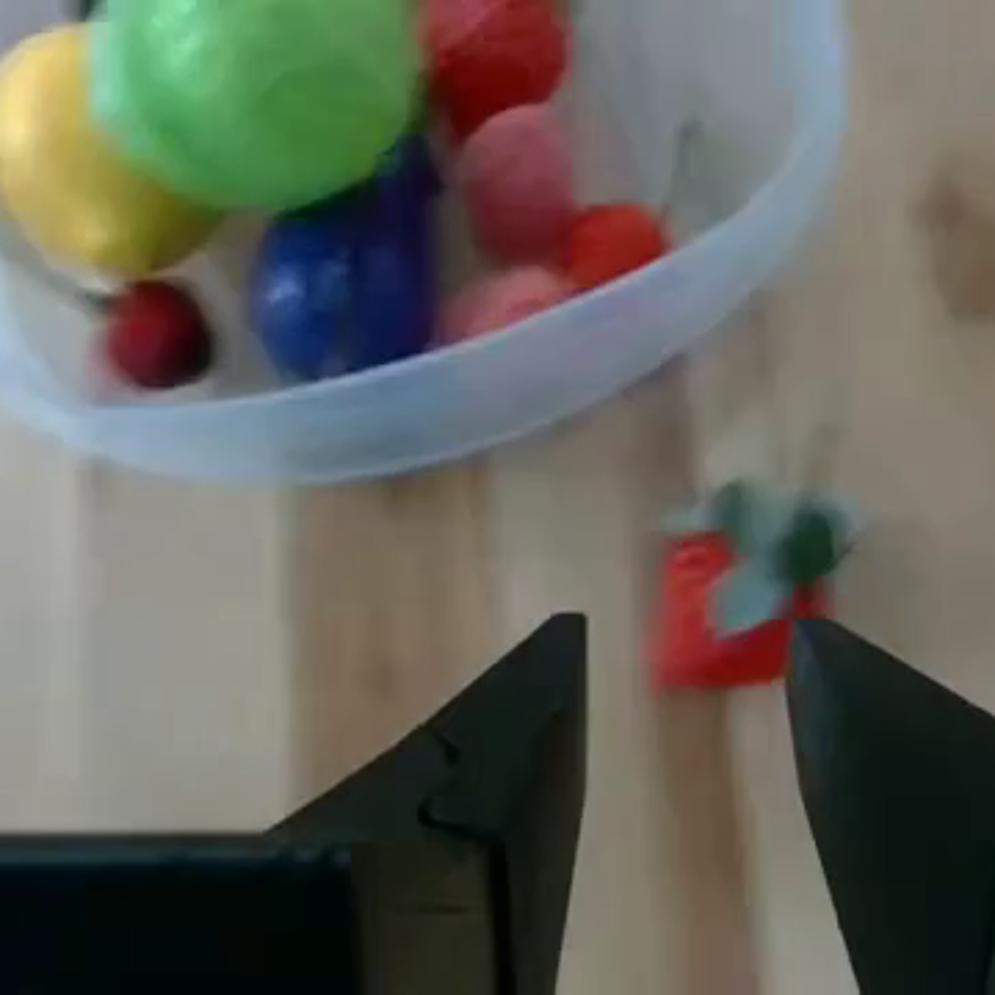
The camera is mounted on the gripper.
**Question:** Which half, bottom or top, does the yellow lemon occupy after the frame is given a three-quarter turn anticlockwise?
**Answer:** top

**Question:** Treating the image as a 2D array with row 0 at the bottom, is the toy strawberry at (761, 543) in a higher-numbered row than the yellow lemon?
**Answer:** no

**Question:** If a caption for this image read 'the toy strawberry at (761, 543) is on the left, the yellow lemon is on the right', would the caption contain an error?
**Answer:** yes

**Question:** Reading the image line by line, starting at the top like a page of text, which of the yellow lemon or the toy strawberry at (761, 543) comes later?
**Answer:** the toy strawberry

